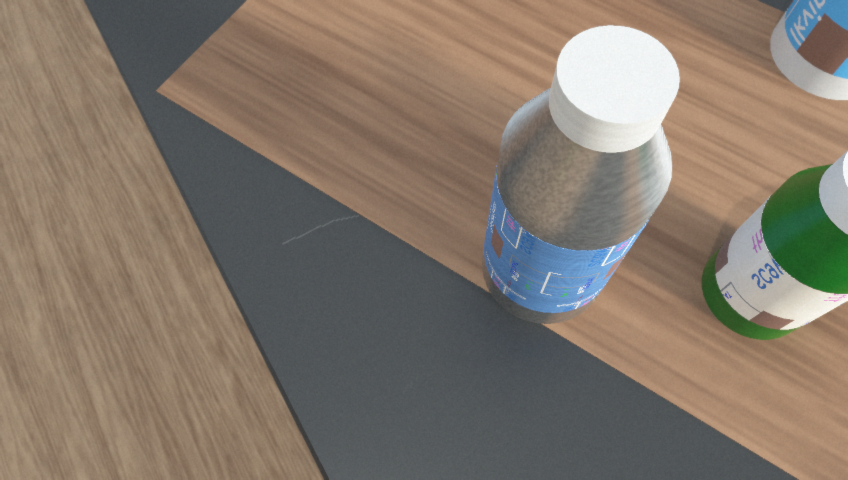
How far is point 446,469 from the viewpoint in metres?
0.24

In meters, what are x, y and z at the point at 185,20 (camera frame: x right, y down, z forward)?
(-0.124, -0.114, 0.338)

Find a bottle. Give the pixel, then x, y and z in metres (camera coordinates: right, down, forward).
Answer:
(579, 174), at (0.042, -0.018, 0.175)

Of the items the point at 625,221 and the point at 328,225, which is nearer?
the point at 625,221

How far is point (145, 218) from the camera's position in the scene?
1176 mm

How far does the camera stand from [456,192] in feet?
0.96

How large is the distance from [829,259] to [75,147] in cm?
131.9

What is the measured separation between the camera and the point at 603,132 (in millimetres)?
160

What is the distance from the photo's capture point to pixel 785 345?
26.1cm

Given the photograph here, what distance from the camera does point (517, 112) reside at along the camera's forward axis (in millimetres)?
200

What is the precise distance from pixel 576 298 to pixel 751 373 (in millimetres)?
81

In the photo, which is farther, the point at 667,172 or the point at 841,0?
the point at 841,0

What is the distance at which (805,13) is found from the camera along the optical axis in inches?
11.48

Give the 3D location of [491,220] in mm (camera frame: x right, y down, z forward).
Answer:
(24, -7, 230)

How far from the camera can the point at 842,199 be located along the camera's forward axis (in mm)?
188

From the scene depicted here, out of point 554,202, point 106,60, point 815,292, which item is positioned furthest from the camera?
point 106,60

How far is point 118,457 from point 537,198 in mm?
1025

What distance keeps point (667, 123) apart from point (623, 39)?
0.505 ft
